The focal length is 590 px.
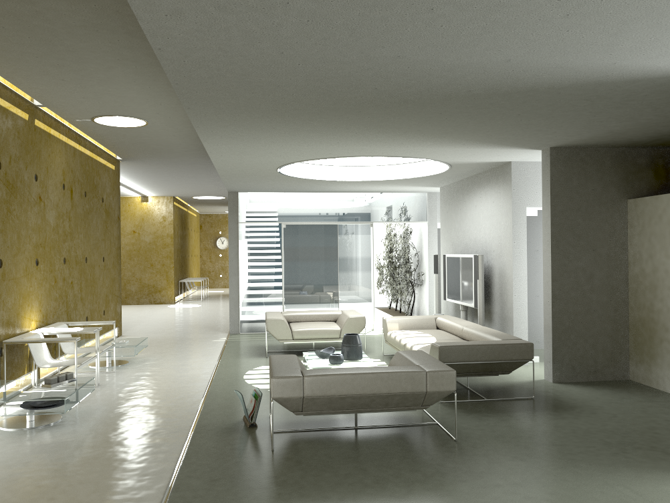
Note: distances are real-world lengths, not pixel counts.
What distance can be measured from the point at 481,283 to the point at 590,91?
13.3 feet

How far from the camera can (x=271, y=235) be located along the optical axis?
11383mm

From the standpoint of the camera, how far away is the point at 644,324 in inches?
260

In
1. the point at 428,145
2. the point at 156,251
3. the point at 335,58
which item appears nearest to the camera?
the point at 335,58

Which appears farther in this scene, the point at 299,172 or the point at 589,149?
the point at 299,172

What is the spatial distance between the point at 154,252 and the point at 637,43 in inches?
645

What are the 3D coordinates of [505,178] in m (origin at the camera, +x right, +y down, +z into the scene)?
(2.31, -0.98, 8.01)

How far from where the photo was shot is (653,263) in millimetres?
6455

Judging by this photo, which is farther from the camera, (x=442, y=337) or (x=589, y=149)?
(x=442, y=337)

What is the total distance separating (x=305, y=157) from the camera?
7330 mm

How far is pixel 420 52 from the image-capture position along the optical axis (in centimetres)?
351

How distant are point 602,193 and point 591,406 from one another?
2520 millimetres

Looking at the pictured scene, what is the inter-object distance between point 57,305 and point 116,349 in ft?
3.65

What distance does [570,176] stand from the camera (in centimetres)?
682

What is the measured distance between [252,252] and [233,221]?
70 centimetres

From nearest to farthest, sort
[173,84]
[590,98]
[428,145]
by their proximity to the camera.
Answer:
1. [173,84]
2. [590,98]
3. [428,145]

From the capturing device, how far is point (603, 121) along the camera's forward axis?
545 cm

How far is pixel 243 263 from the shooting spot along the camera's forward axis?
1132cm

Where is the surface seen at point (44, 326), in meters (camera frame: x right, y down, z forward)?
(-3.54, 0.91, 7.25)

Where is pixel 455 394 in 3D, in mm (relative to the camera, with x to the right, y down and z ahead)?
(965, 1141, 4735)

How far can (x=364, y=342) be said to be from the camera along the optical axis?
9.96 meters

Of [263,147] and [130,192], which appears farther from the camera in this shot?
[130,192]

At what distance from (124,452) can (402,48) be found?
141 inches
